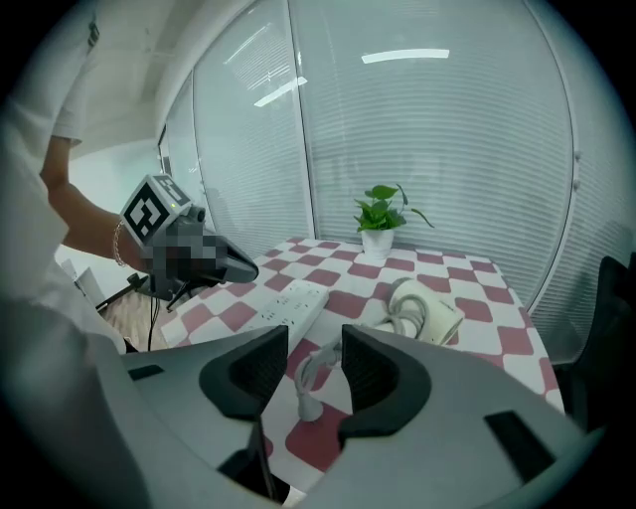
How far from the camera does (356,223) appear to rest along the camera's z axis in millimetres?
612

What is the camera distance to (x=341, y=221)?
0.644 m

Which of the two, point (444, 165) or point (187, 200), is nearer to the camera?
point (187, 200)

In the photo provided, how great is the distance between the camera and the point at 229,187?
90.8 cm

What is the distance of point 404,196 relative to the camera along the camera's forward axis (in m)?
0.392

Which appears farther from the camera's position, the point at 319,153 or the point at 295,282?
the point at 319,153

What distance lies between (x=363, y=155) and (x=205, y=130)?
120.5cm

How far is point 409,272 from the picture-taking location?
0.359 meters

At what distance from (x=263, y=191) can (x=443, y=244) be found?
34.82 inches

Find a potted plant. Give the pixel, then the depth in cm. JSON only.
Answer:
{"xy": [383, 221], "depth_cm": 35.5}

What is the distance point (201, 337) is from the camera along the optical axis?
227mm

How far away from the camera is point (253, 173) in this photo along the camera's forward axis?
0.753m

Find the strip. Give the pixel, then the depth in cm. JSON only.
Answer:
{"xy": [293, 304], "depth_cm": 26.5}

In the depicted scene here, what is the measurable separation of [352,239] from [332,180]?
0.868ft

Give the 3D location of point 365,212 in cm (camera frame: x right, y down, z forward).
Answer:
(13.9, -11.7, 42.5)

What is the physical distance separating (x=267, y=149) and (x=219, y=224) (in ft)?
2.780

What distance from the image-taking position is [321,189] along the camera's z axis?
61.9 centimetres

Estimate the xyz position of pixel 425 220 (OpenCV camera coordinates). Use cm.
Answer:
(28.4, -8.3, 34.3)

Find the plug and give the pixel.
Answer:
[310,406]

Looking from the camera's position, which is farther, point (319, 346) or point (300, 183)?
point (300, 183)
